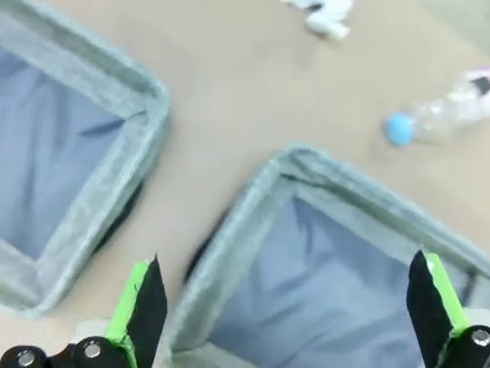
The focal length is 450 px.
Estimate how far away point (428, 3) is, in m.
1.620
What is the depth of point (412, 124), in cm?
44.7
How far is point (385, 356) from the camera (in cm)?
41.1
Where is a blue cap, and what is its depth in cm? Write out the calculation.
Location: (401, 127)
Edge pixels: (400, 112), (400, 145)
Apparent size = 145 − 112 = 33 px
Actual size ≈ 3.4 cm
Depth = focal length × actual size ÷ apparent size = 450 × 3.4 ÷ 33 = 46.4 cm
